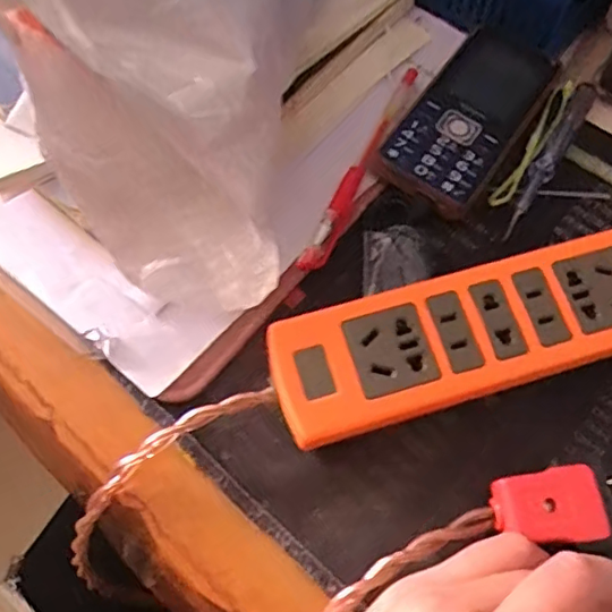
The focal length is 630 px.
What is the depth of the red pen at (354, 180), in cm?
34.8
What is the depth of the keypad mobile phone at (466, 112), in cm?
35.6
